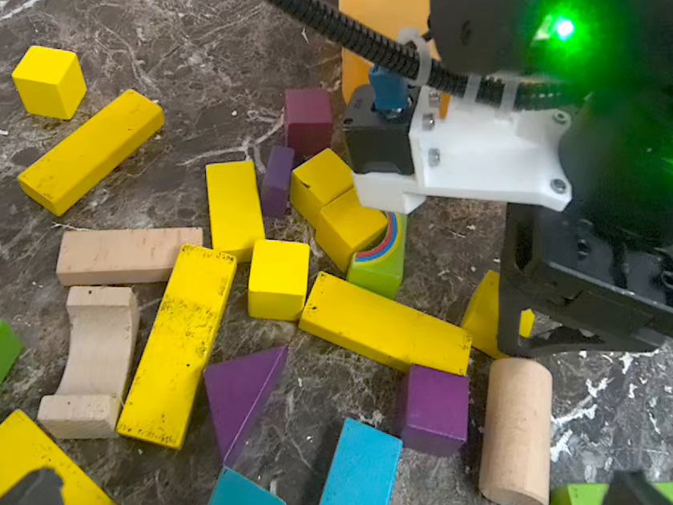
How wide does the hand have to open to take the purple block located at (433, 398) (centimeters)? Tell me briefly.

The real width of the purple block located at (433, 398) is roughly 3.3cm.

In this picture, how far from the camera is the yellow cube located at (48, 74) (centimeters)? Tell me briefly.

The yellow cube located at (48, 74) is at a depth of 34.0cm.

